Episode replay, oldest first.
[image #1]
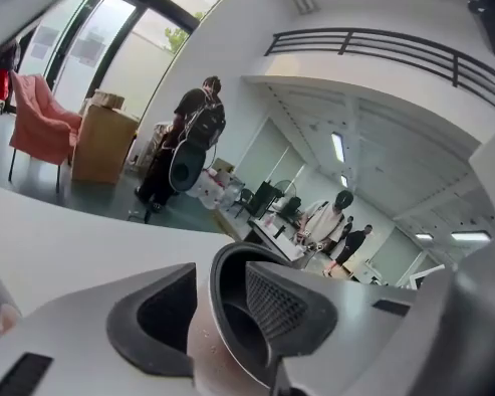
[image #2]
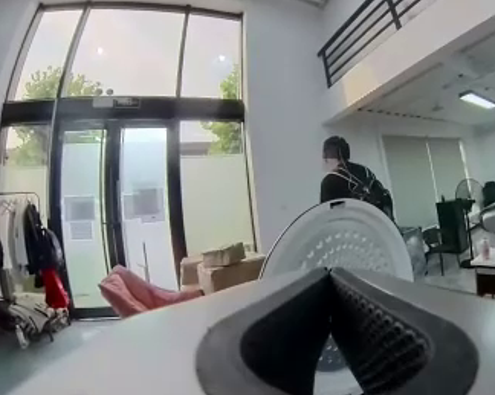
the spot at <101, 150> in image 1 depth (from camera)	1.0 meters.
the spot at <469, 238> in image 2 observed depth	2.8 meters.
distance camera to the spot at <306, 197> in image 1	5.8 meters.
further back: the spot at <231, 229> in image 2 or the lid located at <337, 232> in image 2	The spot at <231, 229> in image 2.
